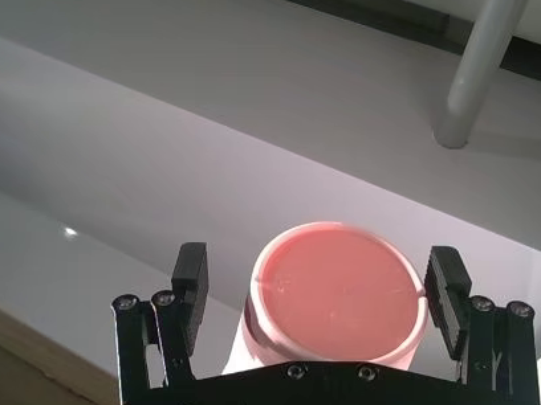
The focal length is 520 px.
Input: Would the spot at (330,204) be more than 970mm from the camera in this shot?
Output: no
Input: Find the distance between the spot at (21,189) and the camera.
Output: 1259mm
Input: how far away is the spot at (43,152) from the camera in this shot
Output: 1076mm
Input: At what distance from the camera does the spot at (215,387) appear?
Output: 115mm
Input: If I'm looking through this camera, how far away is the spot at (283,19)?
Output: 955mm
